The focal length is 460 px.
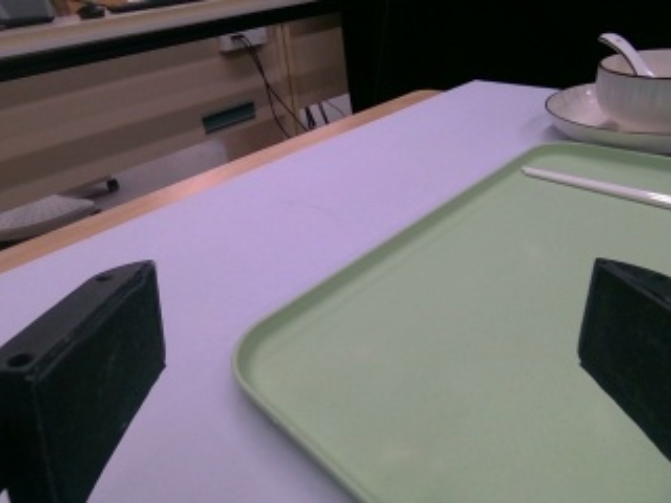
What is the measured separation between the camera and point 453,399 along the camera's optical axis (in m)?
0.212

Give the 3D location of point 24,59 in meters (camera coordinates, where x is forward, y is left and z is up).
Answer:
(0.855, 0.603, 0.372)

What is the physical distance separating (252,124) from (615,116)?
1316 millimetres

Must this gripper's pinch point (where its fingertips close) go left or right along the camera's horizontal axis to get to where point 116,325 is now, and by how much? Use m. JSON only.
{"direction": "left", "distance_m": 0.043}

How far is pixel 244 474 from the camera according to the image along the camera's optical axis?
0.191 meters

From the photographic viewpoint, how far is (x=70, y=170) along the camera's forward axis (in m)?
1.269

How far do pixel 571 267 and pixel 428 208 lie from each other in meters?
0.121

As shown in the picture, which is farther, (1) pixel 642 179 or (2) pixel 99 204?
(2) pixel 99 204

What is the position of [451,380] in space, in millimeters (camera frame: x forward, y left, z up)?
(222, -56, -62)

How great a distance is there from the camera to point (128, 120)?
1317 mm

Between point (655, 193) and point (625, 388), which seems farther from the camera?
point (655, 193)

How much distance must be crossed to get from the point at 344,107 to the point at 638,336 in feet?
5.914

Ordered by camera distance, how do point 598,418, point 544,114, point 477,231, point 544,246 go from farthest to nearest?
1. point 544,114
2. point 477,231
3. point 544,246
4. point 598,418

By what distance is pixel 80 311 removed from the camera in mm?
72

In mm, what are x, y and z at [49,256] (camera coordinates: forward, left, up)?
(373, 241, -4)

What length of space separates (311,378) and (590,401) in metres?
0.128

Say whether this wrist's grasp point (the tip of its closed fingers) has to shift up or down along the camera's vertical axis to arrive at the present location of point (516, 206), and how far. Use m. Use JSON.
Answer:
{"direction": "up", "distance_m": 0.043}

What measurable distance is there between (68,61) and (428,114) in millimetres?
763

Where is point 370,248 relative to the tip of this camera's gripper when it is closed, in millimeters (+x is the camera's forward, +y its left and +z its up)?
(219, -19, 10)

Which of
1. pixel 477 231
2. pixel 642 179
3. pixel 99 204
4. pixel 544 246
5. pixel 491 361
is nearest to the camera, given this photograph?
pixel 491 361

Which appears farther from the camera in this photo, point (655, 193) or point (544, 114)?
point (544, 114)

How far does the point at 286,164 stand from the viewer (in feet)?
1.608

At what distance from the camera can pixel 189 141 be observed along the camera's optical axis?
1455mm

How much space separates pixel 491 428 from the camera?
0.646 feet

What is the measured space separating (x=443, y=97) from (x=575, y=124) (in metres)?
0.262

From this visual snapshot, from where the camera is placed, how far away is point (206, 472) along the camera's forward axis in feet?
0.632

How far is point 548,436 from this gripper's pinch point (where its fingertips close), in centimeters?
13.3
